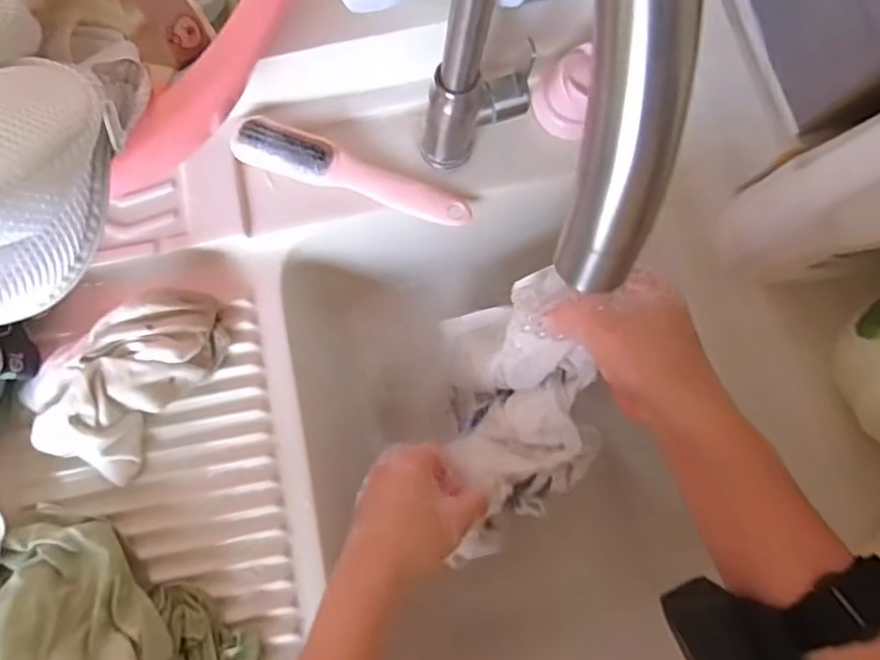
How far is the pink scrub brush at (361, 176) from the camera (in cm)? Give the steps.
Opposite edges: (233, 133), (471, 213)
Actual span across the view: about 19.1 cm
Span in pixels = sqrt((471 - 233)^2 + (213 - 133)^2) = 251 px
Focal length: about 630 px
Depth = focal length * actual span / span in pixels = 630 * 19.1 / 251 = 47.9 cm
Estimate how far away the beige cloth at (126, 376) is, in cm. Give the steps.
Opposite edges: (187, 291), (60, 457)
Actual span across the view: about 14.6 cm
Span in pixels = sqrt((187 - 60)^2 + (457 - 291)^2) = 209 px
Depth = focal length * actual span / span in pixels = 630 * 14.6 / 209 = 44.0 cm
